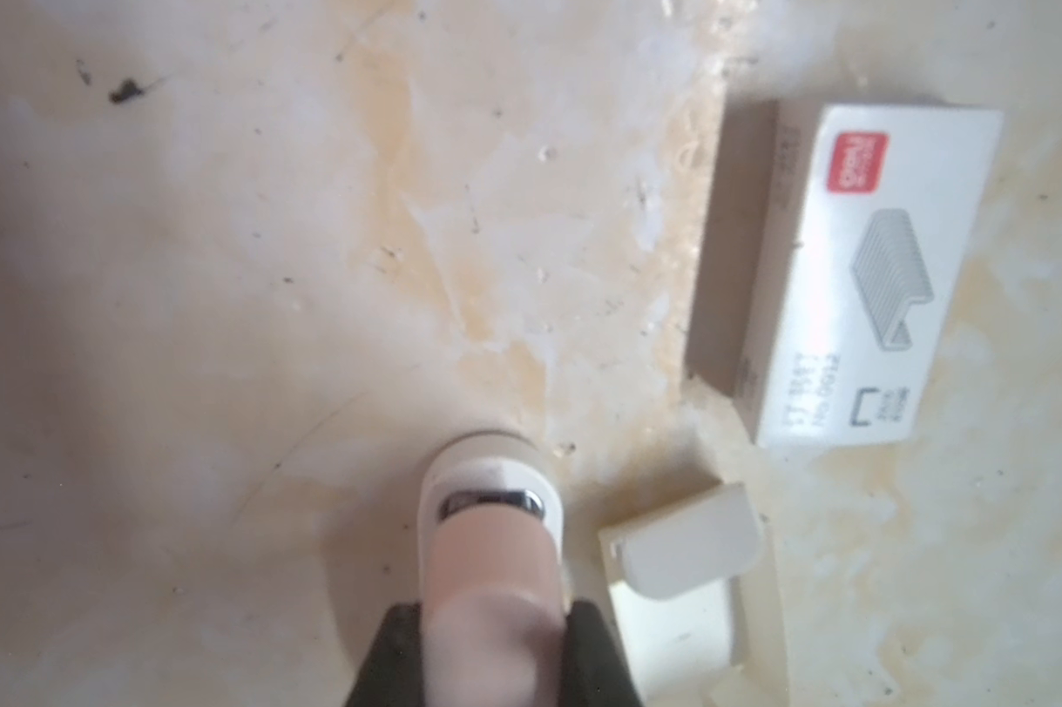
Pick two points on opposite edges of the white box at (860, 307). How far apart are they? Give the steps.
Actual size ≈ 5.4 cm
Edge pixels: (839, 445), (892, 105)
Apparent size = √((892 - 839)² + (445 - 105)²) = 344 px
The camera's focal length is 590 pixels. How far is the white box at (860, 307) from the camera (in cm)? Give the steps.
Depth = focal length · actual size / apparent size = 590 · 5.4 / 344 = 9.3 cm
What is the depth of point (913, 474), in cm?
13.2
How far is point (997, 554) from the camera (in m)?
0.15
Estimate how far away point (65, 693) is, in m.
0.12
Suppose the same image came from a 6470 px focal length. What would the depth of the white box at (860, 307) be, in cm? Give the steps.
Depth = focal length · actual size / apparent size = 6470 · 5.4 / 344 = 101.6 cm
